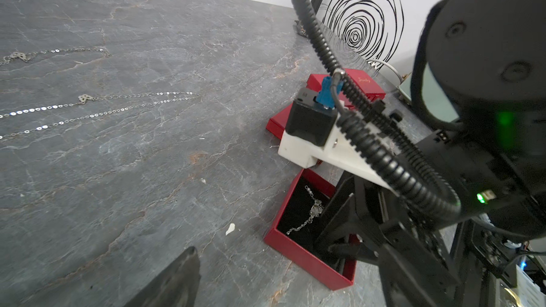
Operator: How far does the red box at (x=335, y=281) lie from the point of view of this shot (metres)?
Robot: 0.184m.
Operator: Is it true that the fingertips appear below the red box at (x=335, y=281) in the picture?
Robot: No.
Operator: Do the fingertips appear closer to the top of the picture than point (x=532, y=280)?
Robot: Yes.
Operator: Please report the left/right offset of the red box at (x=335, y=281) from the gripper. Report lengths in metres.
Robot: Maybe 0.043m right.
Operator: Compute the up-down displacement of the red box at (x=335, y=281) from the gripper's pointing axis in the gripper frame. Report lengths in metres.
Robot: Move 0.104m down.
